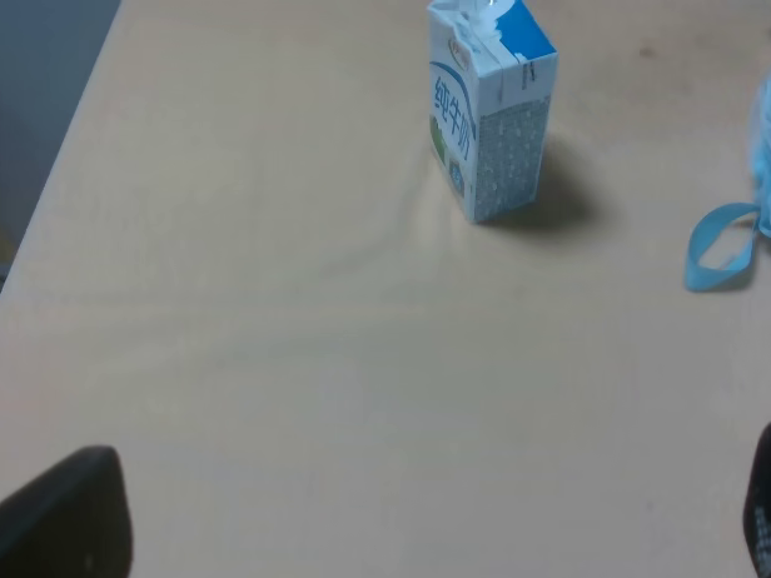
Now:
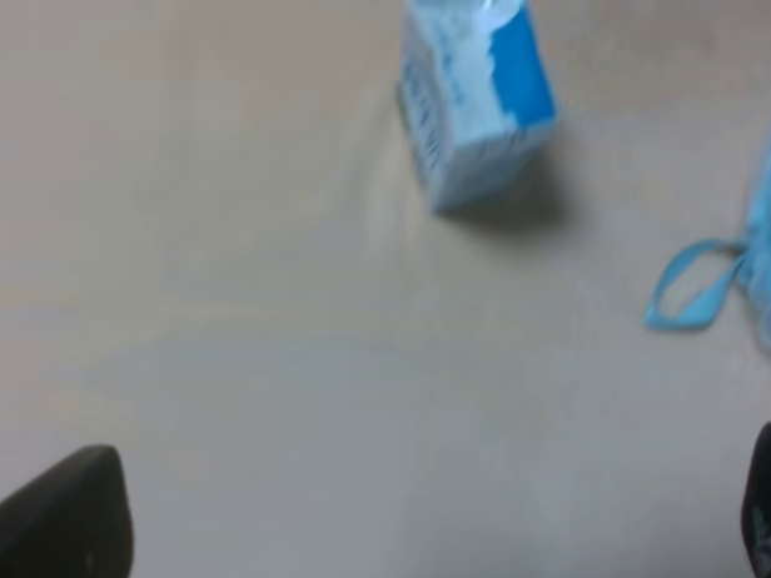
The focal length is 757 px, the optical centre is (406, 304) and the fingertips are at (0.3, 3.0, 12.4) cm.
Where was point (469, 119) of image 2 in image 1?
[486, 61]
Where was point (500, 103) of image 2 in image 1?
[509, 51]
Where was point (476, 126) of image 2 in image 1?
[493, 65]
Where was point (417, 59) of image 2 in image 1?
[441, 63]
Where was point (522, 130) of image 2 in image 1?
[531, 61]
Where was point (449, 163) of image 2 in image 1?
[478, 113]
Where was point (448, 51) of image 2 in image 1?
[464, 32]
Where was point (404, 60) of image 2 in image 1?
[433, 83]
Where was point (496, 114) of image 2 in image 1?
[507, 56]
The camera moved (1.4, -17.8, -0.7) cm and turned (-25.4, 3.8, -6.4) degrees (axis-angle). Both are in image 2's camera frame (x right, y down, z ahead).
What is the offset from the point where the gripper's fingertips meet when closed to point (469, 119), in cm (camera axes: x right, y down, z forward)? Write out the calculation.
Same point in image 1: (486, 61)
Lens distortion: small
Corrected for the turn = (486, 61) rotated by (25.4, -3.8, 6.4) degrees = (508, -389)
Disparity in y = -389 - 119 = -508 px
Pixels from centre = -389 - 304 = -693 px
Depth = (focal length · move down - pixels from centre · move ahead) / disparity = (757 · (-17.8) - (-693) · (-0.7)) / (-508) = (-13474.6 - 485.1) / (-508) = -13959.7 / (-508) = 27.5 cm
Right of the camera = (x - centre x) · depth / focal length = (469 - 406) · 27.5 / 757 = 2.3 cm
Down from the camera = (y - centre y) · depth / focal length = (119 - 304) · 27.5 / 757 = -6.7 cm
From the fingertips = (right, down, depth) - fingertips = (2.3, -6.7, 27.5) - (0.3, 3.0, 12.4) = (2.0, -9.7, 15.1) cm
Between the fingers? no
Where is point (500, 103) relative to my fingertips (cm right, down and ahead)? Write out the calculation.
Same point in image 1: (509, 51)
Lens distortion: small
Corrected for the turn = (509, 51) rotated by (25.4, -3.8, 6.4) degrees = (540, -401)
Disparity in y = -401 - 103 = -504 px
Pixels from centre = -401 - 304 = -705 px
Depth = (focal length · move down - pixels from centre · move ahead) / disparity = (757 · (-17.8) - (-705) · (-0.7)) / (-504) = (-13474.6 - 493.5) / (-504) = -13968.1 / (-504) = 27.7 cm
Right of the camera = (x - centre x) · depth / focal length = (500 - 406) · 27.7 / 757 = 3.4 cm
Down from the camera = (y - centre y) · depth / focal length = (103 - 304) · 27.7 / 757 = -7.4 cm
From the fingertips = (right, down, depth) - fingertips = (3.4, -7.4, 27.7) - (0.3, 3.0, 12.4) = (3.1, -10.4, 15.3) cm
Between the fingers? no
